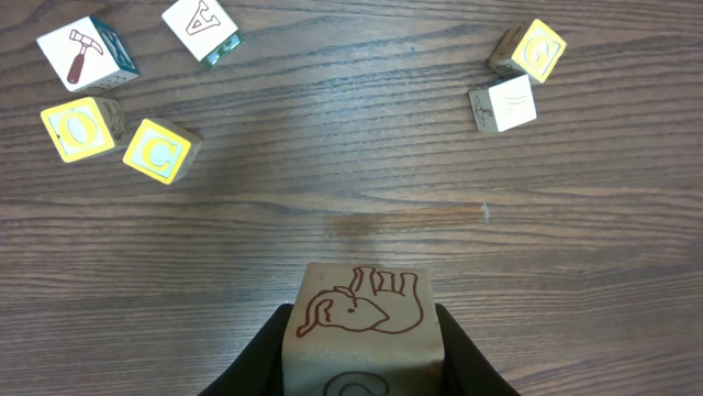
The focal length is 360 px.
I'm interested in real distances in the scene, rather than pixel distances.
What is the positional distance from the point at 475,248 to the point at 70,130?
0.929 feet

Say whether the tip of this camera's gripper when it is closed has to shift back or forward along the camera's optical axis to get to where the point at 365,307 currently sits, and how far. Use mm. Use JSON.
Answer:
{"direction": "back", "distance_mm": 17}

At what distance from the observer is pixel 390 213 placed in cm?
27.0

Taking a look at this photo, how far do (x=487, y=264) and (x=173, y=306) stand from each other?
24.5 cm

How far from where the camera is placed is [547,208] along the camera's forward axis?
0.29 metres

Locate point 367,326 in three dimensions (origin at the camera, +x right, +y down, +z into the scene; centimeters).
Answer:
(0.3, 2.6, 7.4)

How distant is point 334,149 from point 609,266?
10.43 inches

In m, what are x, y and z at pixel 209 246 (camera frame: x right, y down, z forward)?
(-0.102, 0.034, 0.254)

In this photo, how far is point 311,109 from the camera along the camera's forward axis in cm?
24.5

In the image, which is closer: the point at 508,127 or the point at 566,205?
the point at 508,127

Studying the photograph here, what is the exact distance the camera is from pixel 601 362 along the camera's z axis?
0.33m

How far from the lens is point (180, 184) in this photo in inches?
9.53

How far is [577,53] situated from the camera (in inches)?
10.51

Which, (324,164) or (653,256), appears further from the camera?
(653,256)

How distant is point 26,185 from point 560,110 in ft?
1.24

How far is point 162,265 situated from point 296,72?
164mm

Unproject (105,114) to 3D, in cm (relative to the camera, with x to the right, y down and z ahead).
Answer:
(-14.2, -4.8, 20.4)

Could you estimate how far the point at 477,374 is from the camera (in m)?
0.06

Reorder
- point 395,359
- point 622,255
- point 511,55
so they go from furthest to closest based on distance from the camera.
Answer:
point 622,255 > point 511,55 > point 395,359

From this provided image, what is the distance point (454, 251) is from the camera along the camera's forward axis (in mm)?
286

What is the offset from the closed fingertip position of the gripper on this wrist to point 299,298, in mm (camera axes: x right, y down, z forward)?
(-11, -11, -14)

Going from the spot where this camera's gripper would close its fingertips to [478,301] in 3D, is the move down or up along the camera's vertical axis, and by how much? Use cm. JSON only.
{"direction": "down", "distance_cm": 5.3}

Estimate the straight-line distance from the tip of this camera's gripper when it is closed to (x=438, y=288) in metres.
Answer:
0.21

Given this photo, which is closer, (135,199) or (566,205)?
(135,199)

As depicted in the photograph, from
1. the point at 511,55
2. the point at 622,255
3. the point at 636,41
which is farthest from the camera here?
the point at 622,255

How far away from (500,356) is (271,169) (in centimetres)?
25.5

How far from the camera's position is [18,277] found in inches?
9.37
